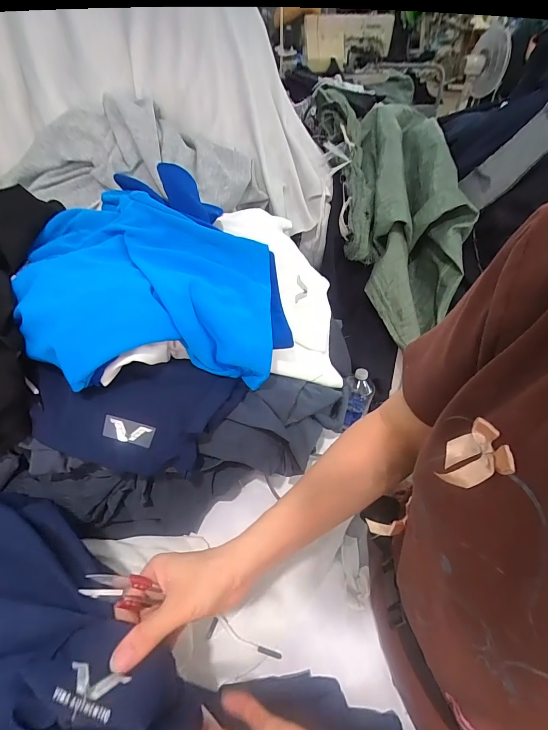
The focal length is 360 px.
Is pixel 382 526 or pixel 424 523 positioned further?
pixel 382 526

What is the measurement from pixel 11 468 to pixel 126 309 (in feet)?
0.928

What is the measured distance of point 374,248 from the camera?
923mm

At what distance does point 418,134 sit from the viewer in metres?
1.036

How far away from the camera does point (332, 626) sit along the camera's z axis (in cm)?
42.7

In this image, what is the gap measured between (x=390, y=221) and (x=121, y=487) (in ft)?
2.613

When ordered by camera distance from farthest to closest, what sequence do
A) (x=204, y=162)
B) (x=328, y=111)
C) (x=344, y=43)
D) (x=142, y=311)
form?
(x=344, y=43) > (x=328, y=111) > (x=204, y=162) > (x=142, y=311)

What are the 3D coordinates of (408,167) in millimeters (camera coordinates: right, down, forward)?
(378, -555, 1000)

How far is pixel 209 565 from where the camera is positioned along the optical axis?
1.004ft

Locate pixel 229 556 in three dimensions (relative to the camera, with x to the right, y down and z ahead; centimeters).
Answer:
(-3.8, 16.7, 31.1)

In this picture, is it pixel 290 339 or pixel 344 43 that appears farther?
pixel 344 43

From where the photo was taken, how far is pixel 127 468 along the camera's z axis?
409mm

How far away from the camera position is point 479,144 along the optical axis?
2.801 ft

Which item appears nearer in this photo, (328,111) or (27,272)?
(27,272)

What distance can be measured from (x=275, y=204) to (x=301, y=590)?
80.6 centimetres

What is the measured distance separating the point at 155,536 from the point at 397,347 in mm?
770

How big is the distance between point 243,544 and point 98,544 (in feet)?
0.784

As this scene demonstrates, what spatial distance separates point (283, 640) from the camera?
1.361 feet

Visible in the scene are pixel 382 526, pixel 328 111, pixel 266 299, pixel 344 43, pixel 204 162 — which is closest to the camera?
pixel 382 526

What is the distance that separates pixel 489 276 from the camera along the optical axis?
0.234 metres

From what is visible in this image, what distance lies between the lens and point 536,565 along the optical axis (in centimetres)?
17.7

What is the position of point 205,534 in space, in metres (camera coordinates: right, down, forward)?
(-0.093, 0.230, 0.484)

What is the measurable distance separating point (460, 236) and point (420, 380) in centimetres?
70.9
